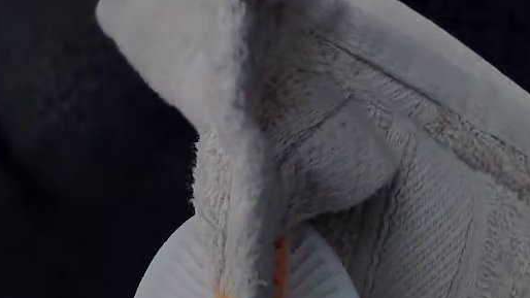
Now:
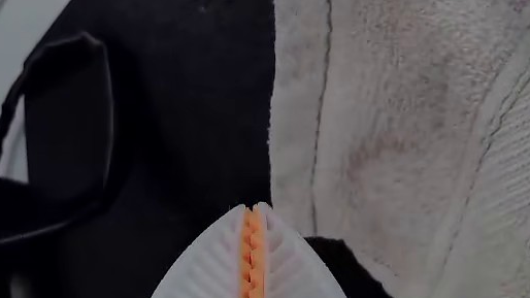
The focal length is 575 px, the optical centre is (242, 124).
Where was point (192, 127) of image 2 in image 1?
[18, 109]
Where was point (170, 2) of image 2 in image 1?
[2, 33]
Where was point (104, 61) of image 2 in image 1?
out of view
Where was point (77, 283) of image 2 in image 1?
out of view
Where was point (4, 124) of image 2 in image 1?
out of view
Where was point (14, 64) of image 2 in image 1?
out of view
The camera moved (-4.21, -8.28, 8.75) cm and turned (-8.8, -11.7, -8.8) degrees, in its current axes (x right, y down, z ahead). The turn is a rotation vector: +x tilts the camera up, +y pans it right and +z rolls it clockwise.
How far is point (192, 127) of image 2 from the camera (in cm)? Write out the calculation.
Match in image 1: (18, 109)
Lens distortion: too large to triangulate
Depth by eye ≈ 27.5 cm
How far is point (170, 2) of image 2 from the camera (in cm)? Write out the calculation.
Match in image 1: (2, 33)
Lens distortion: too large to triangulate
Depth by eye ≈ 31.7 cm
